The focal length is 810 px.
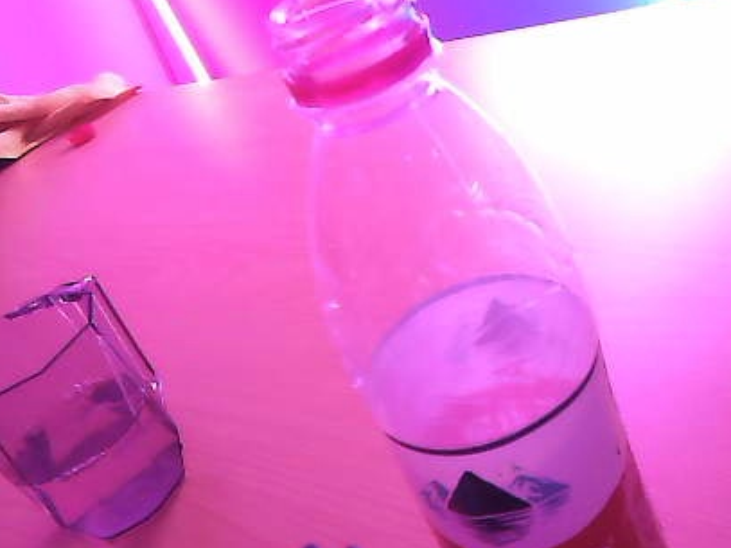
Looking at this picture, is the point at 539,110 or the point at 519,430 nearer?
the point at 519,430

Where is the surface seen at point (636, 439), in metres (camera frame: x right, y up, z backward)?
(0.112, -0.068, -0.333)

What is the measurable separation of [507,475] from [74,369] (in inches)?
9.16

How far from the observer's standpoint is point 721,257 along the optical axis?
1.321 feet

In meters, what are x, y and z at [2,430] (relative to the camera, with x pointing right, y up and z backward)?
(-0.152, -0.066, -0.355)

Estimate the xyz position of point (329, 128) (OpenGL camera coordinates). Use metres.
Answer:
(-0.008, 0.031, -0.176)

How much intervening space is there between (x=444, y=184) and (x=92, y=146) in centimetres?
90.5

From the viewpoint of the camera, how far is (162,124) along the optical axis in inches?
38.37

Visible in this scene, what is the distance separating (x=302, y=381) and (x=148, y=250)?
0.926ft

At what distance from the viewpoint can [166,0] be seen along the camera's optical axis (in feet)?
8.677

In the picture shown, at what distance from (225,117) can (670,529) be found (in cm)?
71.6

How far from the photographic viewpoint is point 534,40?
2.440 ft

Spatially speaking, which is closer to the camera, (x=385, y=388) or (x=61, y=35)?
(x=385, y=388)

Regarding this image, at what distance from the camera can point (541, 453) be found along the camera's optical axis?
0.189 m

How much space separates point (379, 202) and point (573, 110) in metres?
0.464

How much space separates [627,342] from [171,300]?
0.338m

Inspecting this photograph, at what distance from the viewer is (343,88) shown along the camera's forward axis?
168mm

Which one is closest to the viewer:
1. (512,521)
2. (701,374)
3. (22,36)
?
(512,521)

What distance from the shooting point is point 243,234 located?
2.097ft

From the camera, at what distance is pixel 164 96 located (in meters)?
1.083

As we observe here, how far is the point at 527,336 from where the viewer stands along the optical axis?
18.1cm

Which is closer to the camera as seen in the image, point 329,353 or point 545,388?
point 545,388

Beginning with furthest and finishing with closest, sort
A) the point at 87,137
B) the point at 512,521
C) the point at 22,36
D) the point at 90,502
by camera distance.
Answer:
the point at 22,36 > the point at 87,137 > the point at 90,502 > the point at 512,521
